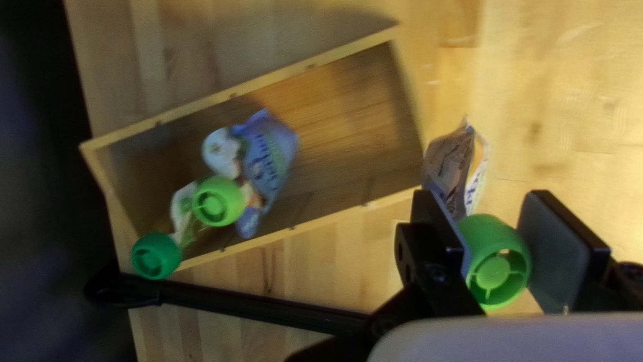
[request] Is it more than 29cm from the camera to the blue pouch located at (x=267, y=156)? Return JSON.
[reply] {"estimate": true}
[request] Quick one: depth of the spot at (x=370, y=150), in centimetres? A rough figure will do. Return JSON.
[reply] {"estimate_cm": 41}
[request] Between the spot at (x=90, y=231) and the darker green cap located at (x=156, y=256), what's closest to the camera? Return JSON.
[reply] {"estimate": "darker green cap located at (x=156, y=256)"}
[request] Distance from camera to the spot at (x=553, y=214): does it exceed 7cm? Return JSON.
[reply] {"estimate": true}
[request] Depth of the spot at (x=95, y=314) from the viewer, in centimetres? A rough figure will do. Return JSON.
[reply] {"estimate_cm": 70}
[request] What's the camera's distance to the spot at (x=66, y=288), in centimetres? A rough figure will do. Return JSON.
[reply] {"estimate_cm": 64}
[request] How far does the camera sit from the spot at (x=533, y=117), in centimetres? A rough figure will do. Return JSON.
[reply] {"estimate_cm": 37}
